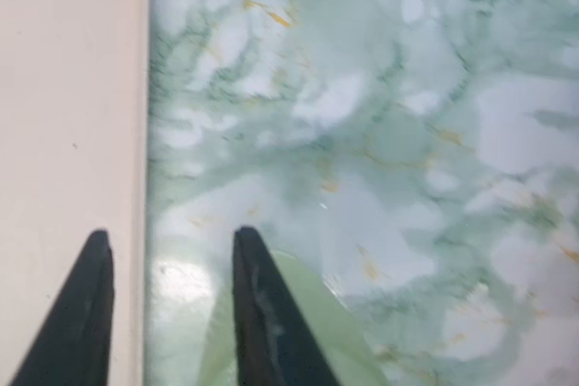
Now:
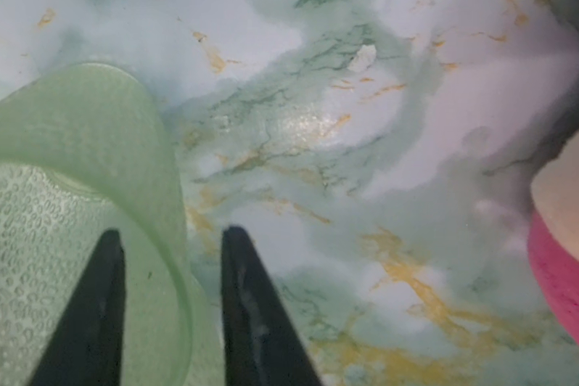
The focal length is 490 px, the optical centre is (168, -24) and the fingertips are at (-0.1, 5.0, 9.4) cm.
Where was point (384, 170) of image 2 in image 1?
[485, 385]
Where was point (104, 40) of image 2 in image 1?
[292, 236]
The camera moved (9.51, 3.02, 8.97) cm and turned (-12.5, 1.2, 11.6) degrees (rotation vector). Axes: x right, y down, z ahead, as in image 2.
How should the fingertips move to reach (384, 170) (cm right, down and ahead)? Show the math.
In image 1: (485, 385)
Lens distortion: small
Without the rotation = (485, 385) rotated by (12.5, -1.2, -11.6) degrees = (488, 169)
Parallax in x = 488 - 384 = 104 px
Pixels from centre = 488 - 168 = 320 px
Depth = (focal length * move right - pixels from centre * move ahead) / parallax = (490 * 9.51 - 320 * 8.97) / 104 = (4659.9 - 2870.4) / 104 = 1789.5 / 104 = 17.2 cm
Right of the camera ~ 7.5 cm
Down from the camera ~ 6.4 cm
Offset = (right, down, depth) - fingertips = (7.5, 6.4, 17.2) - (-0.1, 5.0, 9.4) = (7.6, 1.4, 7.8) cm
Between the fingers? no
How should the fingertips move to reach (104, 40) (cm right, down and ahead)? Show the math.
In image 1: (292, 236)
Lens distortion: small
Without the rotation = (292, 236) rotated by (12.5, -1.2, -11.6) degrees = (307, 85)
Parallax in x = 307 - 104 = 203 px
Pixels from centre = 307 - 168 = 139 px
Depth = (focal length * move right - pixels from centre * move ahead) / parallax = (490 * 9.51 - 139 * 8.97) / 203 = (4659.9 - 1246.83) / 203 = 3413.07 / 203 = 16.8 cm
Right of the camera = (x - centre x) * depth / focal length = (104 - 168) * 16.8 / 490 = -2.2 cm
Down from the camera = (y - centre y) * depth / focal length = (40 - (-24)) * 16.8 / 490 = 2.2 cm
Offset = (right, down, depth) - fingertips = (-2.2, 2.2, 16.8) - (-0.1, 5.0, 9.4) = (-2.1, -2.8, 7.4) cm
Between the fingers? no
